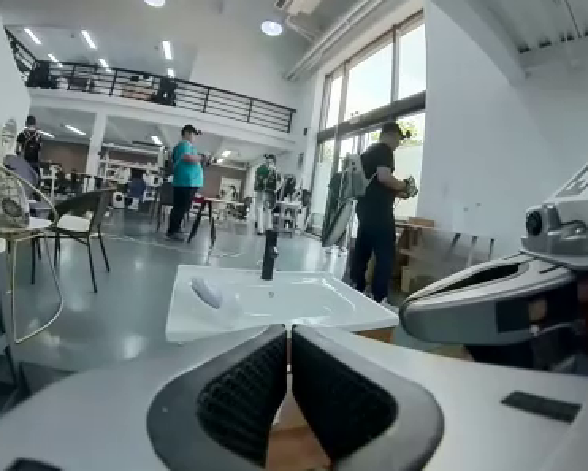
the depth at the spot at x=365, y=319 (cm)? 63.5 centimetres.
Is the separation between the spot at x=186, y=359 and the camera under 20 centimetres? Yes.
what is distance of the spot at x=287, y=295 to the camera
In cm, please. 77.9 centimetres.
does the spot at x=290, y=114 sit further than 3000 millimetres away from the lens Yes.
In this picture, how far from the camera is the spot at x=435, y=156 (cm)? 263.7 centimetres.
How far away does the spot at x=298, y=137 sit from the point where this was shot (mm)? 6037 millimetres.
